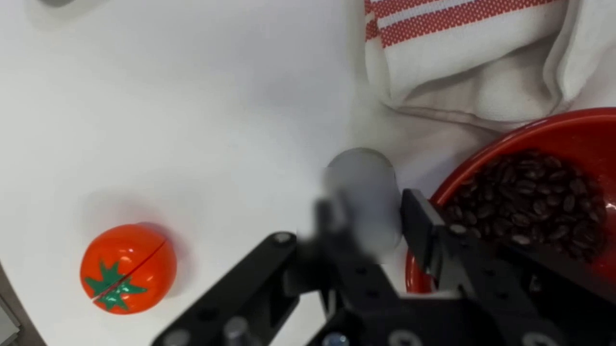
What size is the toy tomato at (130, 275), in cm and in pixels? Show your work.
True size ≈ 5.7 cm
Endpoints: (114, 227), (142, 311)
Size in the image = √((142 − 114)² + (311 − 227)²) = 89 px
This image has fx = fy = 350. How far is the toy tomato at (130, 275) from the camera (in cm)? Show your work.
Distance = focal length × true size ÷ size in the image = 350 × 5.7 ÷ 89 = 22.4 cm
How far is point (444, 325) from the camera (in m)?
0.09
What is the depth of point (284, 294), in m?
0.12
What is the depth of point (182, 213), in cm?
24.9
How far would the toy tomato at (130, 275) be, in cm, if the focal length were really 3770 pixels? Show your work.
Distance = focal length × true size ÷ size in the image = 3770 × 5.7 ÷ 89 = 241.4 cm
